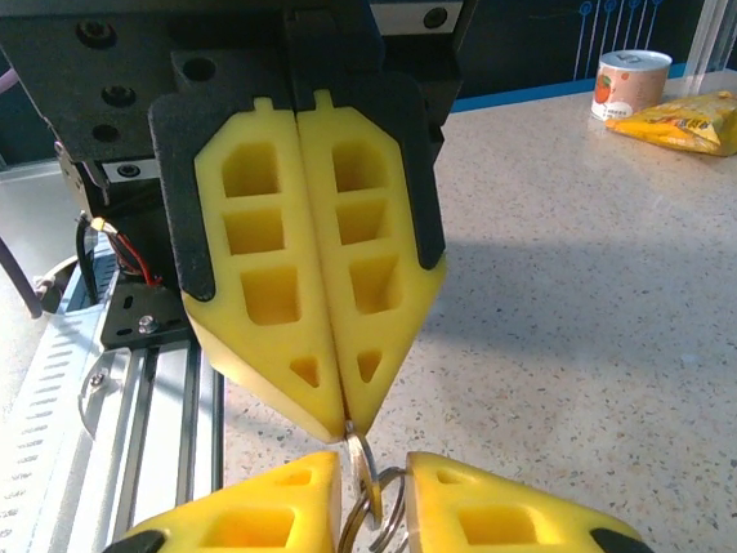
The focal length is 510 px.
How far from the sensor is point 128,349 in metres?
0.351

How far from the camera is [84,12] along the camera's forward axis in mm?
90

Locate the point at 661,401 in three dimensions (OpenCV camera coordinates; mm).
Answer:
(165, 71, 281)

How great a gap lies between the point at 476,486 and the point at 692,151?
22.32 inches

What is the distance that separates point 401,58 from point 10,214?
22.82 inches

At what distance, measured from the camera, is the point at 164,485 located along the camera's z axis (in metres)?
0.264

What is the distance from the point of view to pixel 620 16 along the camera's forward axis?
0.721 meters

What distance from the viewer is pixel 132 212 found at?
36.3 centimetres

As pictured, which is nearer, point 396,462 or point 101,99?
point 101,99

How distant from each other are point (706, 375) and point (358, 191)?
0.953 ft

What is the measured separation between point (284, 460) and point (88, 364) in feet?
0.563

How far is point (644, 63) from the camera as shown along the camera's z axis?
0.573 meters

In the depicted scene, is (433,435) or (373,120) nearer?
(373,120)

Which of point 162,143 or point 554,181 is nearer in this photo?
point 162,143

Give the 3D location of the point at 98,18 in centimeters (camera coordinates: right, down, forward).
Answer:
(-4.9, -4.7, 9.2)

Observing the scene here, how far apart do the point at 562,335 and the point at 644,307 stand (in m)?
0.067

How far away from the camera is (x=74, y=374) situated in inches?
13.35

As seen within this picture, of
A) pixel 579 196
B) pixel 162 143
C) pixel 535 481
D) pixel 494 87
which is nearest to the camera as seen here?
pixel 162 143

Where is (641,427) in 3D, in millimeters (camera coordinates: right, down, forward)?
(147, 82, 270)

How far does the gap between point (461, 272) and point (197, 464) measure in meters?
0.231

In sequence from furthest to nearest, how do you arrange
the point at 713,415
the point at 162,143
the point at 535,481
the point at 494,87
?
the point at 494,87, the point at 713,415, the point at 535,481, the point at 162,143

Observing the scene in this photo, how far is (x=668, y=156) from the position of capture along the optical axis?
20.50 inches

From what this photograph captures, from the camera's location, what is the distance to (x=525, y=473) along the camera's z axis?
0.832 feet
